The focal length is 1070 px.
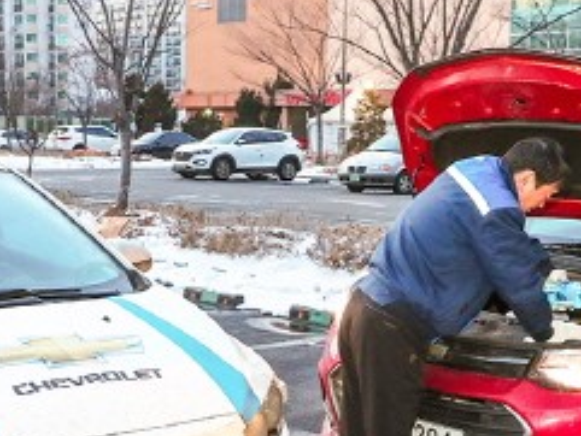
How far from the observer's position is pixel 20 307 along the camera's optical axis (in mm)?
3432

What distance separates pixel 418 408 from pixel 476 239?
63 centimetres

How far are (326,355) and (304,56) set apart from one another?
5043 cm

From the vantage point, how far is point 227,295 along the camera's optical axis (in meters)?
9.46

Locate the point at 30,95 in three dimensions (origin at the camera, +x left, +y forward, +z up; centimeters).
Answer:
(1476, 6137, 692)

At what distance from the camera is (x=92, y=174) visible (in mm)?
32969

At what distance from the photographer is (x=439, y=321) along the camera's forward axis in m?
3.49

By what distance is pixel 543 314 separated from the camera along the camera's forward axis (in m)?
3.49

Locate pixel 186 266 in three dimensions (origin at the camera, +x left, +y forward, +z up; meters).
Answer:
(1.13, 11.64, -0.53)

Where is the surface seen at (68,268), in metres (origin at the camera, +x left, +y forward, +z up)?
(0.81, 3.90, -0.19)

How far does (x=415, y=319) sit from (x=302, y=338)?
4.70m

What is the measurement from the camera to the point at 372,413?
3544mm

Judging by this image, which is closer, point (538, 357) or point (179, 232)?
point (538, 357)

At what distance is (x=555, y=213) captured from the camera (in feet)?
15.7

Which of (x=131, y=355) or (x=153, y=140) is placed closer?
(x=131, y=355)

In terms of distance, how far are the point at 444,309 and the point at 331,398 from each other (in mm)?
821

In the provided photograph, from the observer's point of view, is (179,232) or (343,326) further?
(179,232)

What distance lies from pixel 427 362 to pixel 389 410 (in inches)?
10.9

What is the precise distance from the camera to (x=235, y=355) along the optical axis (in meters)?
3.42

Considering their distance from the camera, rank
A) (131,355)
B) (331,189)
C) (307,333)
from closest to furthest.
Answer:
(131,355)
(307,333)
(331,189)

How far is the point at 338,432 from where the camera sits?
3.89m

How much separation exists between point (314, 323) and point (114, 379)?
18.4 feet

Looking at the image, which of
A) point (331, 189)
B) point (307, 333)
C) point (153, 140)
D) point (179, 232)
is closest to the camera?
point (307, 333)
